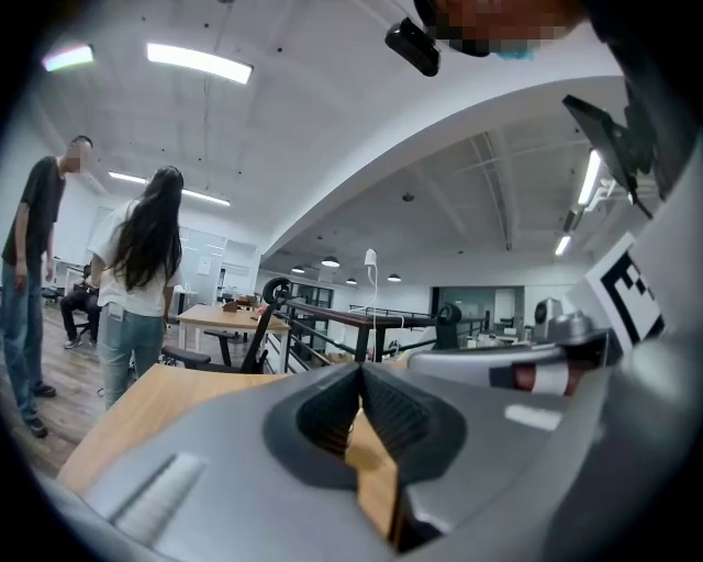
(1) How far into the scene is point (253, 248), counting from the camera? Use a full sentence.
Solution: From the lens, point (253, 248) is about 14.0ft away.
(2) Along the viewing direction, how far away is point (438, 367)? Use a full sentence.
Solution: The range from the camera to point (438, 367) is 0.3ft.
(3) What is the distance between point (438, 367) and point (247, 161), measured point to point? Use a full sentence.
Solution: Measured point to point, point (438, 367) and point (247, 161) are 13.4ft apart.
(4) Please tell me the depth of point (450, 296) as seen from the camera. Use a full sentence.
Solution: The z-distance from the camera to point (450, 296) is 17.3ft.
(5) Compute the depth of point (252, 313) in camera coordinates. Use a full sentence.
Solution: The estimated depth of point (252, 313) from the camera is 6.1ft.
(6) Which one is more distant from the lens: point (238, 345) or point (358, 203)? Use a full sentence.
Solution: From the camera's viewpoint, the farther of point (238, 345) and point (358, 203) is point (358, 203).
(7) distance from camera to point (247, 161)? Use a full sentence.
Solution: Point (247, 161) has a depth from the camera of 8.4ft.
